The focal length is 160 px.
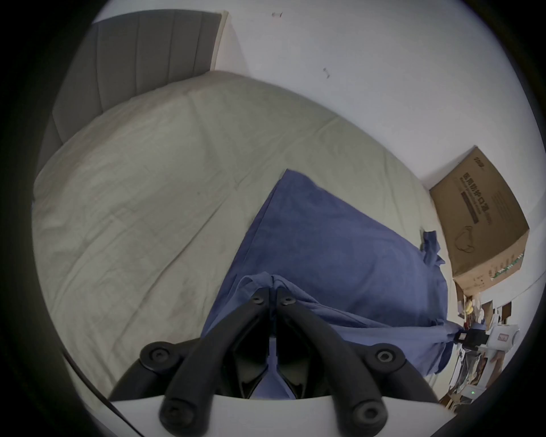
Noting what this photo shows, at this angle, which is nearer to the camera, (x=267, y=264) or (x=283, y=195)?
(x=267, y=264)

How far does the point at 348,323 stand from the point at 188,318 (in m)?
0.193

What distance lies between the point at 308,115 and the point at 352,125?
28.3 centimetres

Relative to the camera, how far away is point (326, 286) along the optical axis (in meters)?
0.196

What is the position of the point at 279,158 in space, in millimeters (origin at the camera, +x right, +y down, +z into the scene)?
(11, -118, 298)

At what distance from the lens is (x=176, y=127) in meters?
0.263

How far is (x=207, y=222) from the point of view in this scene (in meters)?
0.191

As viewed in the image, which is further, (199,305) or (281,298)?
(199,305)

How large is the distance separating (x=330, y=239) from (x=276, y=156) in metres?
0.184

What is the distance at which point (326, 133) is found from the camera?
1.447 feet

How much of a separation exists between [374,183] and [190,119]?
491 millimetres

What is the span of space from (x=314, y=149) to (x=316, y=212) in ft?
0.627

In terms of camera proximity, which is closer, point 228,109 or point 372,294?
point 372,294

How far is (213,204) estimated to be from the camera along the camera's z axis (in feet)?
0.676

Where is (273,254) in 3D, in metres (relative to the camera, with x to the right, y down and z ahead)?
(0.000, 0.044, 0.197)

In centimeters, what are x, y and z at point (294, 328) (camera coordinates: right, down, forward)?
(1.0, 5.4, 6.8)

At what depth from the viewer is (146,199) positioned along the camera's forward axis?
0.176 metres

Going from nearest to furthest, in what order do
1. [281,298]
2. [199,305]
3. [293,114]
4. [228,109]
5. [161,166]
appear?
[281,298] → [199,305] → [161,166] → [228,109] → [293,114]

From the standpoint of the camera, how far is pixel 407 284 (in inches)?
9.63

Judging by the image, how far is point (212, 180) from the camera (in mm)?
224

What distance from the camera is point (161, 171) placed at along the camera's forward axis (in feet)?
0.671

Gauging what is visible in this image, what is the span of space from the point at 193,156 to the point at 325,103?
0.722 m

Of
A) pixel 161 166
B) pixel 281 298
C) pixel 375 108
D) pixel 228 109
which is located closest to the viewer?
pixel 281 298
